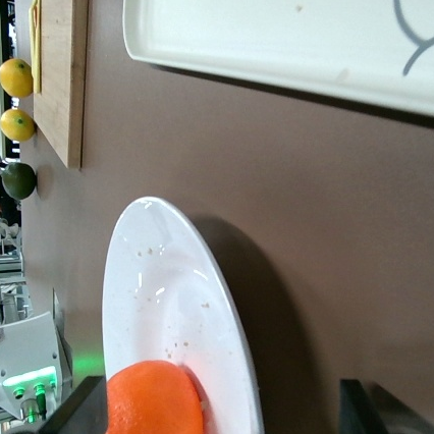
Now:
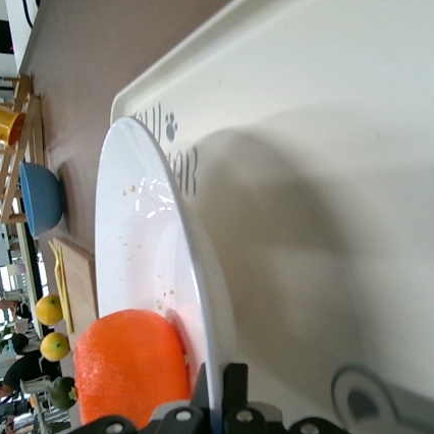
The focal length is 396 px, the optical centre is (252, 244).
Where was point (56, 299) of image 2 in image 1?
[26, 64]
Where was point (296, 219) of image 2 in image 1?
out of view
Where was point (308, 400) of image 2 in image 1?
out of view
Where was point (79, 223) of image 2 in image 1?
out of view
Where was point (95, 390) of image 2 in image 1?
moved
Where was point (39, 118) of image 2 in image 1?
out of view
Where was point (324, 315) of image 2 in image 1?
out of view
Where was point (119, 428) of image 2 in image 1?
on the gripper
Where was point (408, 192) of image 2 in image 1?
out of view
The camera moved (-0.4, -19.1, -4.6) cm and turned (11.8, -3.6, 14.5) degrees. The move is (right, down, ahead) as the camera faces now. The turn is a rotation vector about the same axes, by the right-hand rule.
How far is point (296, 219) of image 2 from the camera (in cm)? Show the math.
Same point in image 1: out of view, so can't triangulate
Estimated depth ≈ 18.1 cm
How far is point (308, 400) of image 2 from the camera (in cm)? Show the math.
Same point in image 1: out of view, so can't triangulate
Estimated depth ≈ 19.3 cm
